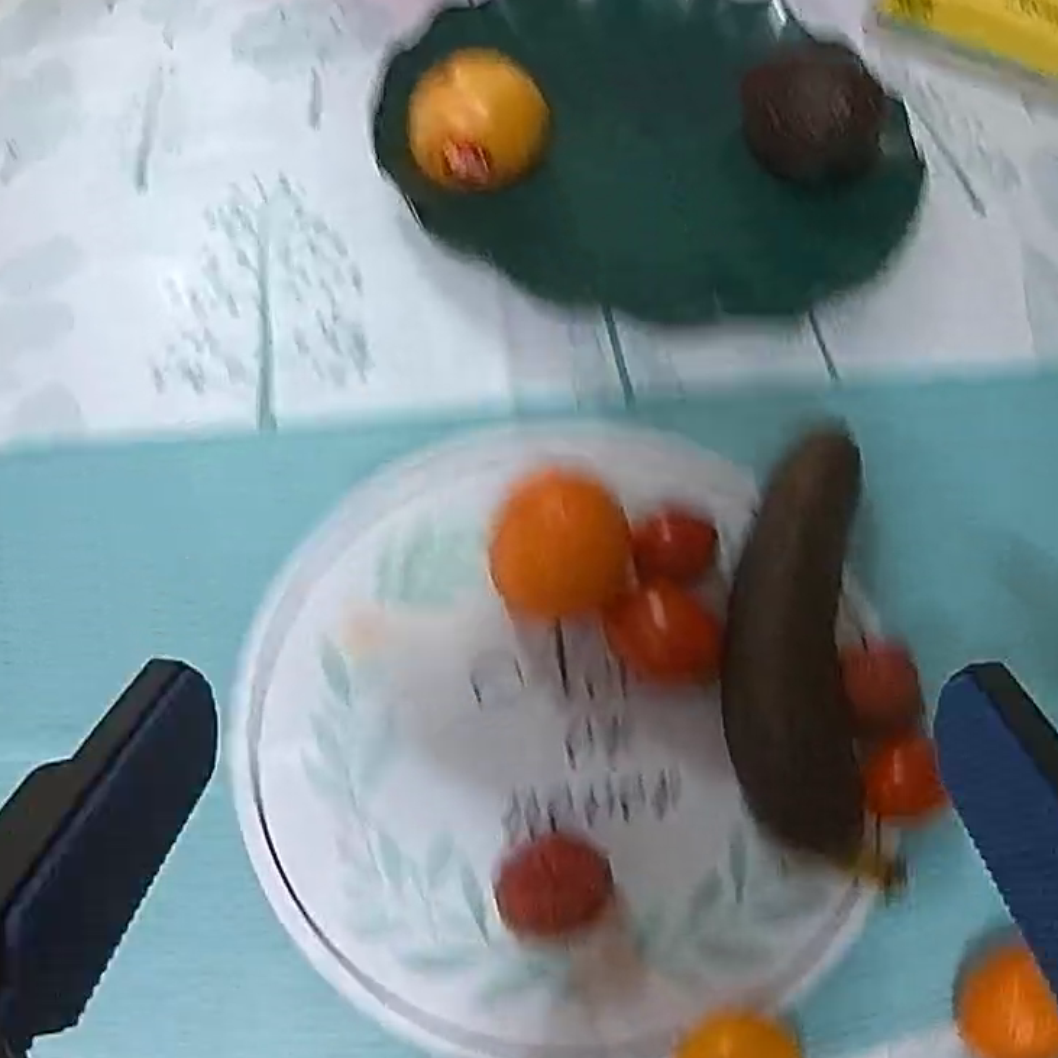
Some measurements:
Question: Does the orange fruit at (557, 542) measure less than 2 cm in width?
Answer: No

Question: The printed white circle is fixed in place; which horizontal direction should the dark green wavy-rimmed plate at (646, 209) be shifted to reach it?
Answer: Left

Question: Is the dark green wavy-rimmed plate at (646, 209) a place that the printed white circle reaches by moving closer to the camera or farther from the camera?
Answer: Farther

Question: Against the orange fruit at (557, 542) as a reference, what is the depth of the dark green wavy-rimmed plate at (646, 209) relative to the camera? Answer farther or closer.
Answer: Farther

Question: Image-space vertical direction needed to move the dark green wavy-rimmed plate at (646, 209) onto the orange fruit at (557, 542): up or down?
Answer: Down

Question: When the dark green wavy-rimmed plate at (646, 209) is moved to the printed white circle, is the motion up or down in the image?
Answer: Down

